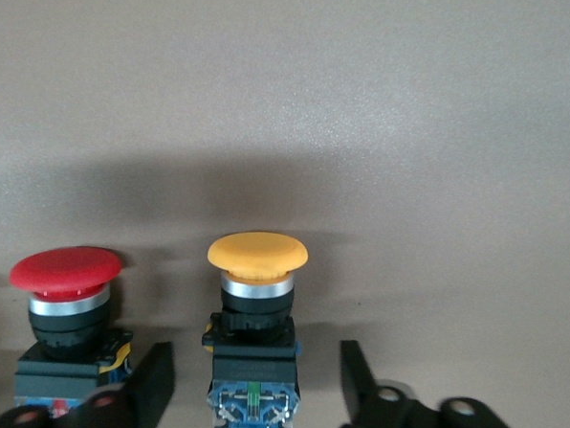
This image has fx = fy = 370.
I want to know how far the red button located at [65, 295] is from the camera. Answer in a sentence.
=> The red button located at [65, 295] sits about 142mm away.
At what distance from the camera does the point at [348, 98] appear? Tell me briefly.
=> Depth: 156mm.
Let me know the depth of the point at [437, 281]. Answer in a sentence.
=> It's about 170mm away.
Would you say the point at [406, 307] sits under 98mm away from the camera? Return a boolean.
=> false
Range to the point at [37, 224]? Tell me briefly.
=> Roughly 161mm.
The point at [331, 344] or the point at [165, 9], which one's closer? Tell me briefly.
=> The point at [165, 9], it seems.
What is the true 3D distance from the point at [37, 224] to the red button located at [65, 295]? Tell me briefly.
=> About 41mm, straight-line.
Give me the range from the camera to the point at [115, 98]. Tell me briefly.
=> Around 154mm.
